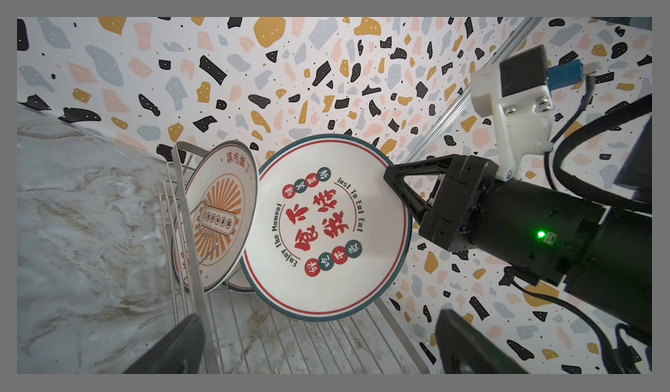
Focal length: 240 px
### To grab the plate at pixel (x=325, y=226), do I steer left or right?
right

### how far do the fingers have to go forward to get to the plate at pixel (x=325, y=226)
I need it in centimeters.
~17.6 centimeters

